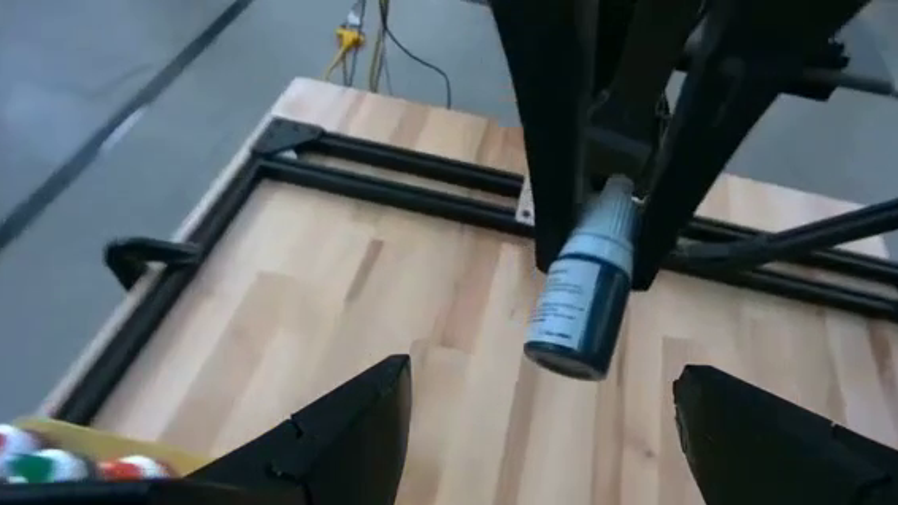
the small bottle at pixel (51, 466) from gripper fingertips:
323 millimeters.
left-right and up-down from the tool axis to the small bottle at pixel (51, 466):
Left: 262 millimeters / down: 133 millimeters.
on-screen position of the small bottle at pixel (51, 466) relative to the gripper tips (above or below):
Below.
